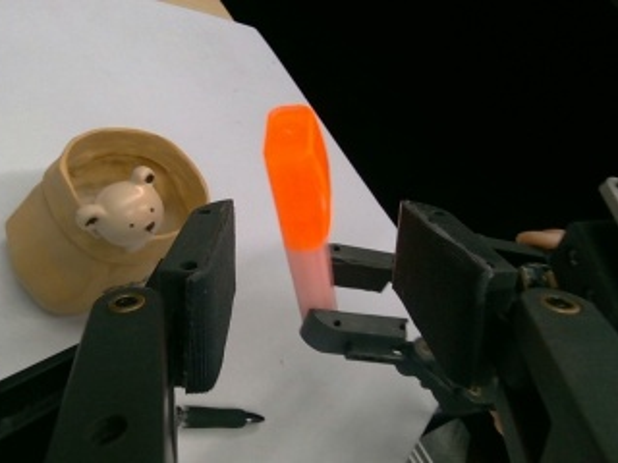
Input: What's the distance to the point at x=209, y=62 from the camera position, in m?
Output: 0.447 m
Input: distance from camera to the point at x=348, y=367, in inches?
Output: 13.7 in
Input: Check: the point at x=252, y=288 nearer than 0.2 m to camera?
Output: no
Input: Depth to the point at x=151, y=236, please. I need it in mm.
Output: 187 mm
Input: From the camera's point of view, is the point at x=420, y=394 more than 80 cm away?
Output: no
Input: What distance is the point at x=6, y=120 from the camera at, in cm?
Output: 25.4 cm
